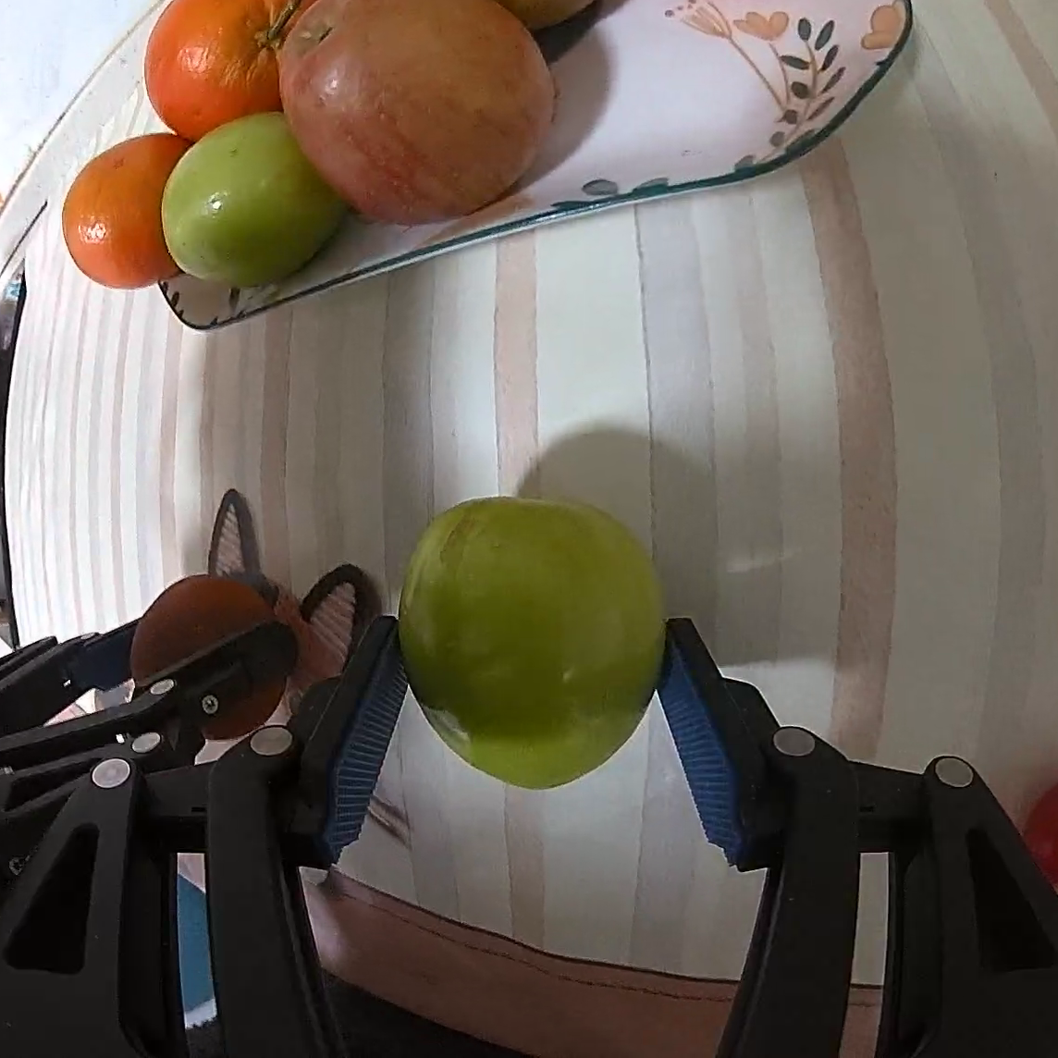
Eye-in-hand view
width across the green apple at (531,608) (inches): 2
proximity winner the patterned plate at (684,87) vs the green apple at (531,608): green apple
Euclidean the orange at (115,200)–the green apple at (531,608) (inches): 7
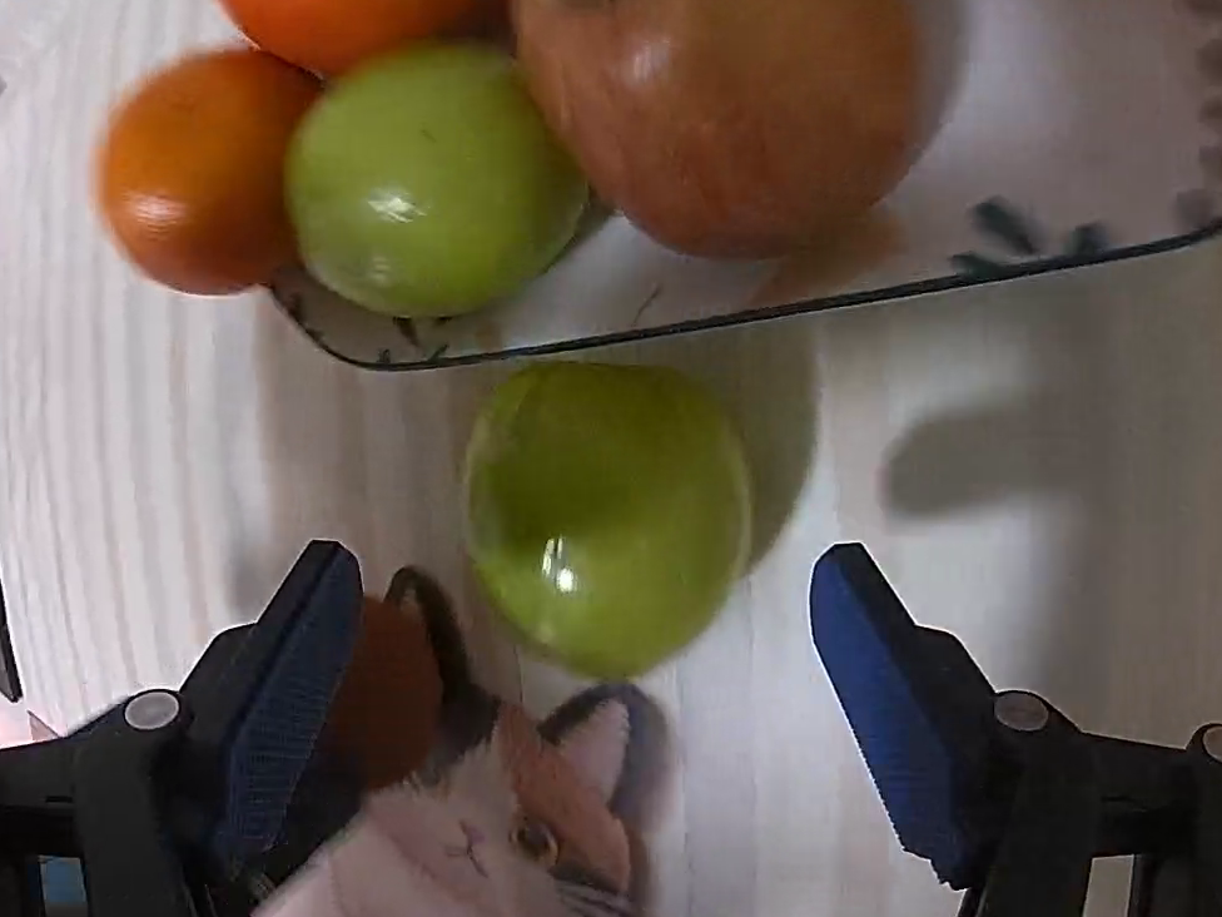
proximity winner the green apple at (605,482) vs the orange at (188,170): green apple
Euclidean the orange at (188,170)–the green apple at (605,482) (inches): 4
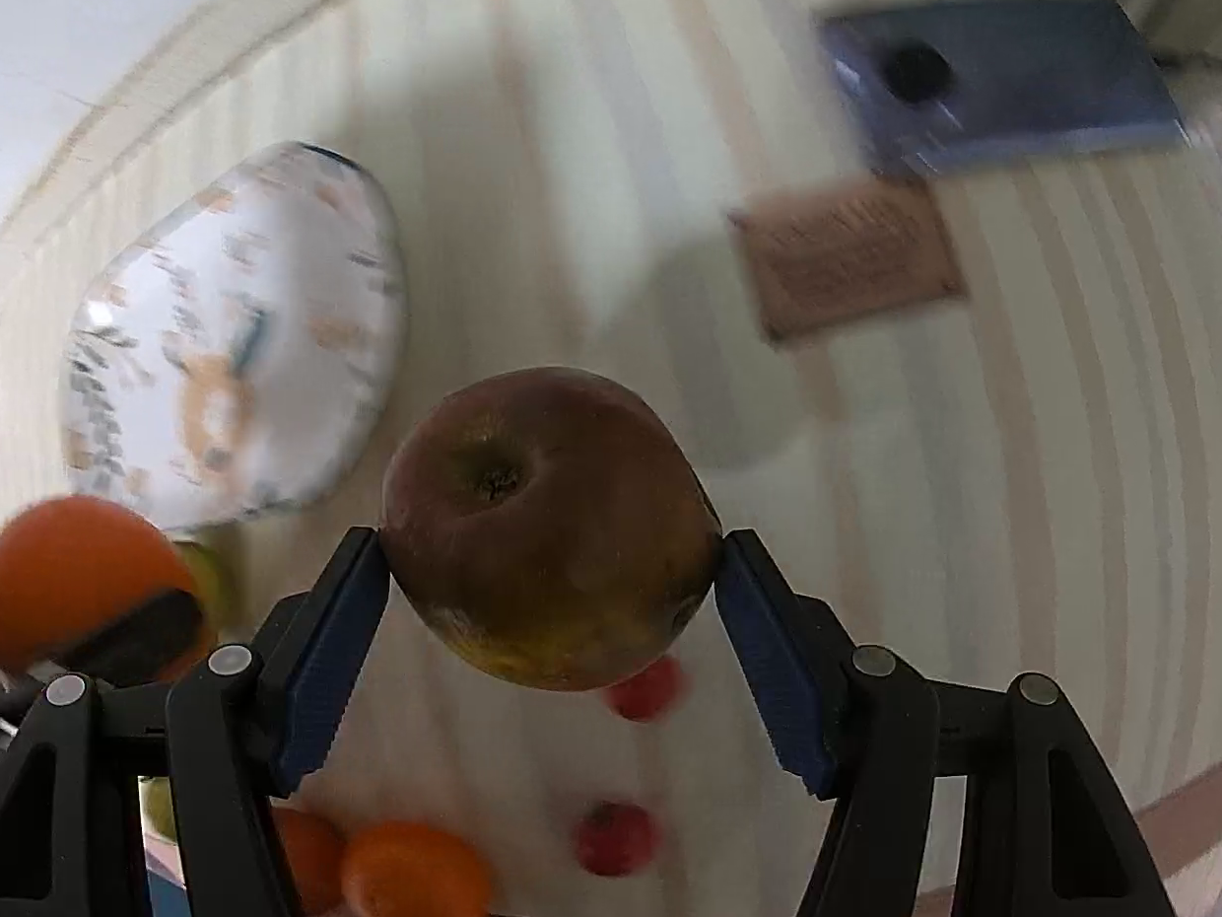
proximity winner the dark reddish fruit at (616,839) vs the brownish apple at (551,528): brownish apple
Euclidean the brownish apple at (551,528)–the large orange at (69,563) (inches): 5
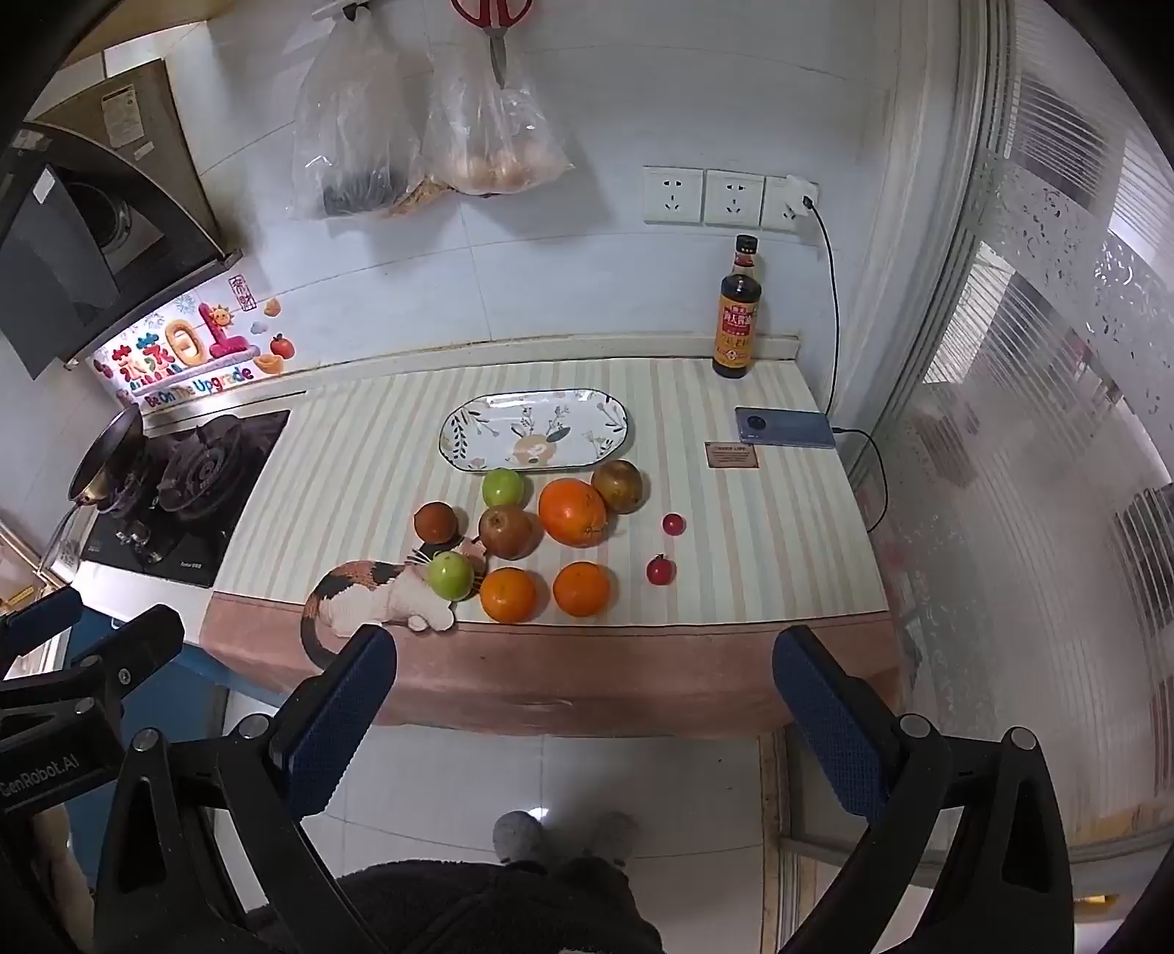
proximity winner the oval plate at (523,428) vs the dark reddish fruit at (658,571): dark reddish fruit
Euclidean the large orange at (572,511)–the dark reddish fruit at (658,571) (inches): 5
